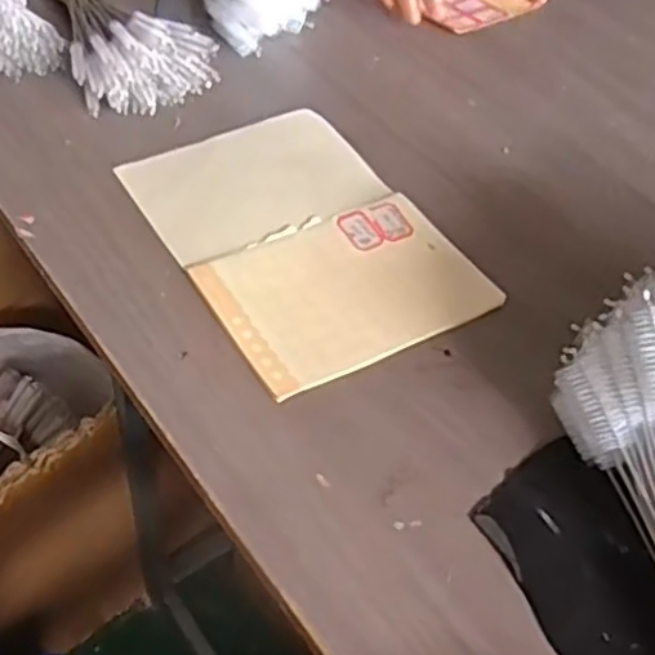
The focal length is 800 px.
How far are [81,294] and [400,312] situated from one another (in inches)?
8.49

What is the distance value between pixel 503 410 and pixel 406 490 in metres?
0.089

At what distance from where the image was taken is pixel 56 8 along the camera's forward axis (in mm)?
777

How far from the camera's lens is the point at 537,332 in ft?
1.786

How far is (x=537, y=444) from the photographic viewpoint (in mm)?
493

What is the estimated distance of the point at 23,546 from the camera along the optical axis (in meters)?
0.760

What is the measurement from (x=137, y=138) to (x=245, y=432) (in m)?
0.293

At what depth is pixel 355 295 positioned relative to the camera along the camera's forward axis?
559 mm

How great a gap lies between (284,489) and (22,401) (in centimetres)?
50.2

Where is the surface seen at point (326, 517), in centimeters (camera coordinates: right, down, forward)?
(0.0, 10.8, 44.6)

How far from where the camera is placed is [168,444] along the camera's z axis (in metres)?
0.468

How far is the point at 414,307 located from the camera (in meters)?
0.558

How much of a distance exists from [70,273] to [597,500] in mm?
369

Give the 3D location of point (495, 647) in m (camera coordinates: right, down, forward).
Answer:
(0.087, 0.166, 0.408)

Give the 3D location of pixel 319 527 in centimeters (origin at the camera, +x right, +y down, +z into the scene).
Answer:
(-0.5, 11.3, 44.0)

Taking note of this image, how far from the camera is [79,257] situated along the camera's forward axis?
55.6cm

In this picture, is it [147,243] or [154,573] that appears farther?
[154,573]

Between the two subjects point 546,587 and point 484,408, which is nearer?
point 546,587

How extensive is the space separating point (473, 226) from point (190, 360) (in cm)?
24.6

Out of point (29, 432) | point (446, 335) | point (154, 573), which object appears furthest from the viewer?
point (154, 573)

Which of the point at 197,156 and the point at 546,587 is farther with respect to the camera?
the point at 197,156

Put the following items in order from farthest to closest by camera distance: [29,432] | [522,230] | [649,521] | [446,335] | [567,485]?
1. [29,432]
2. [522,230]
3. [446,335]
4. [567,485]
5. [649,521]

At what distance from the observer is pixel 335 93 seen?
28.79 inches
